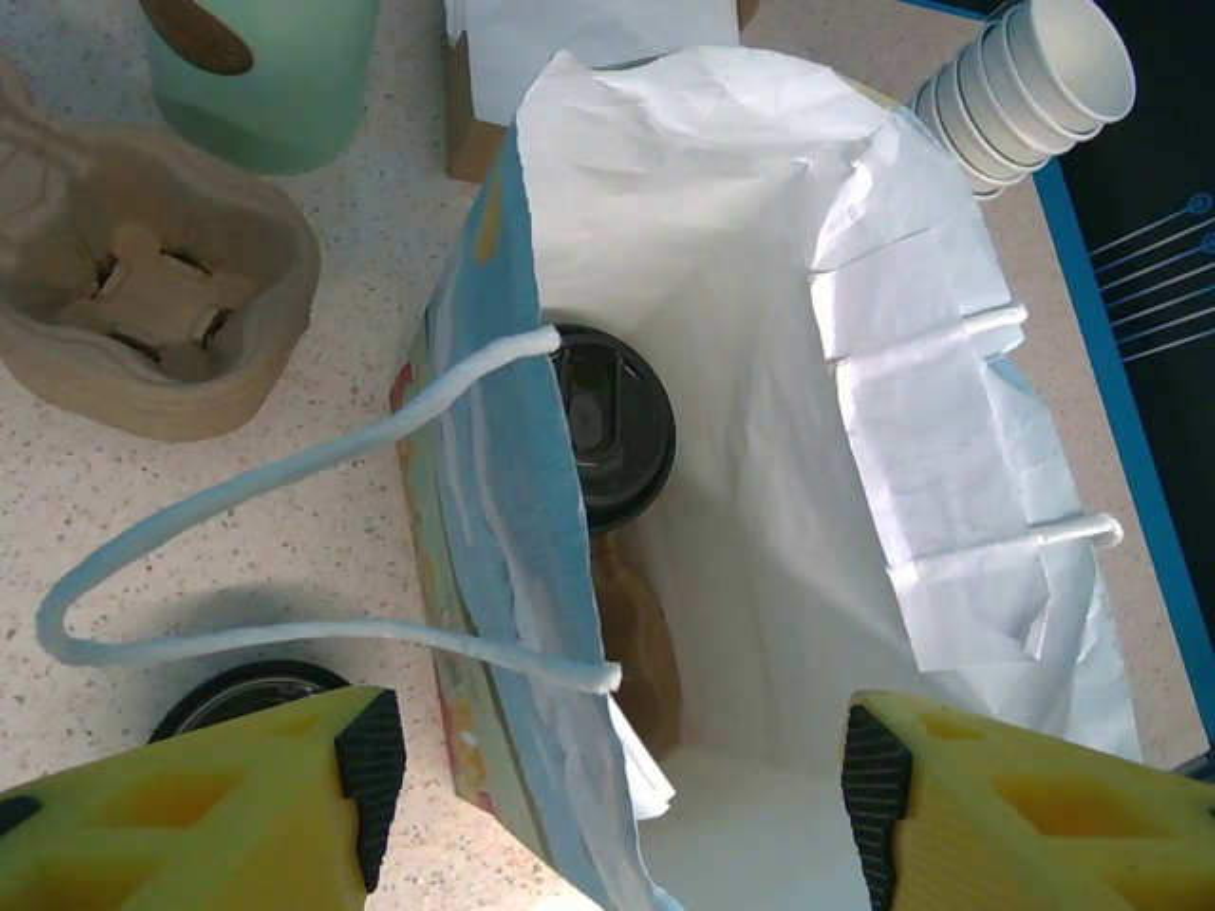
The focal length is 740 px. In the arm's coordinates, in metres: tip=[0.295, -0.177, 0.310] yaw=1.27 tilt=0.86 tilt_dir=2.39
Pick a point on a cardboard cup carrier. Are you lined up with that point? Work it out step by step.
Cardboard cup carrier: pixel (152, 323)
Spot straight below the gripper: (339, 683)
Error right in the image ≈ -0.095 m
Error up in the image ≈ 0.145 m
Image right, in the arm's axes = (cos(yaw), sin(yaw)) = (cos(1.27), sin(1.27)) = (0.296, 0.955)
Image up, in the arm's axes = (-sin(yaw), cos(yaw)) = (-0.955, 0.296)
Move = error right · image right + error up · image up = -0.095 · (0.296, 0.955) + 0.145 · (-0.955, 0.296) = (-0.167, -0.048) m
New position = tip + move = (0.295, -0.177) + (-0.167, -0.048) = (0.128, -0.225) m
Distance to move = √((-0.167)² + (-0.048)²) = 0.174 m
Lined up (within 0.02 m)? 0.174 ≥ 0.02, so no
